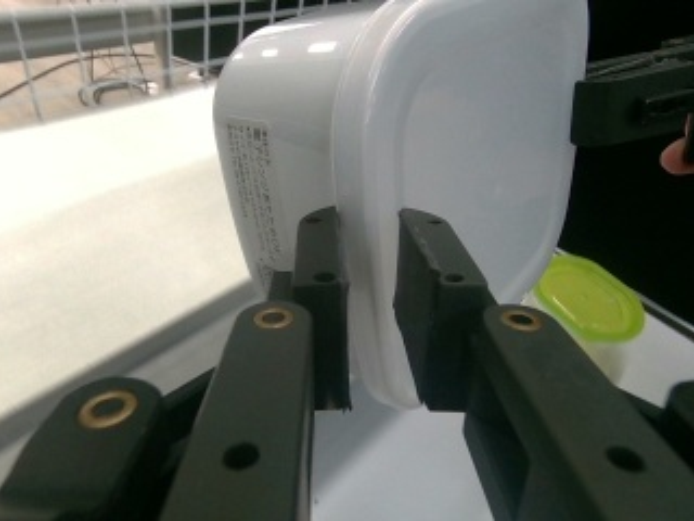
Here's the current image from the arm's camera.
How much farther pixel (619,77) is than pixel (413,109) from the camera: six centimetres.
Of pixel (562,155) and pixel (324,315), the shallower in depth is pixel (324,315).
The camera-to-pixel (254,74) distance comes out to fourteen centimetres.
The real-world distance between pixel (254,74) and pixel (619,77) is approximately fourteen centimetres.
